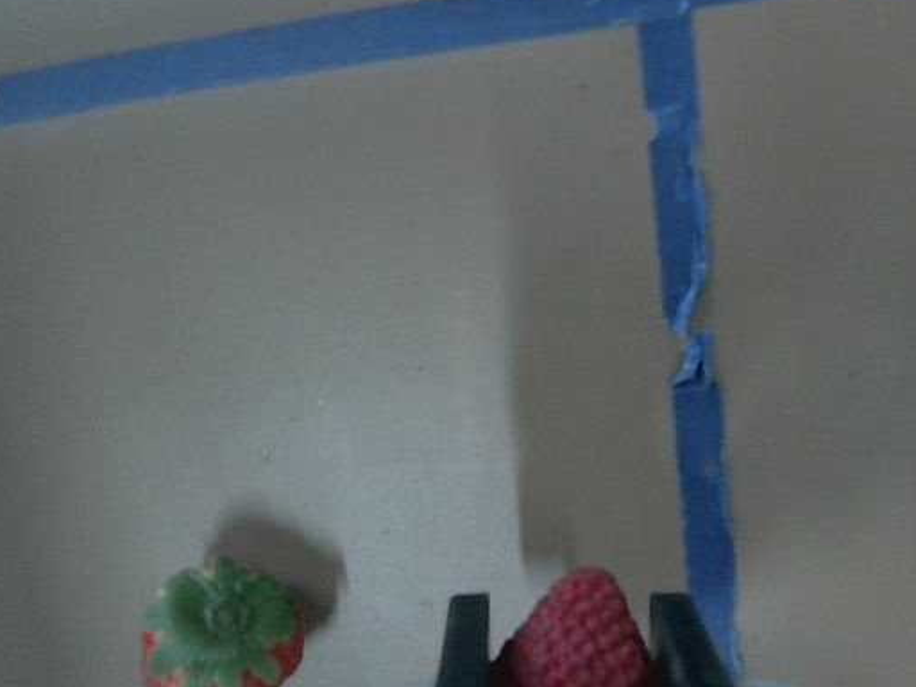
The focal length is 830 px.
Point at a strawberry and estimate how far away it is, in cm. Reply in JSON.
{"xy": [224, 623], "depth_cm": 16.9}
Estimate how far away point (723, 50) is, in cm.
14.8
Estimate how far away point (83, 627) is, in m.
0.185
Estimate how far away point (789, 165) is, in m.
0.150
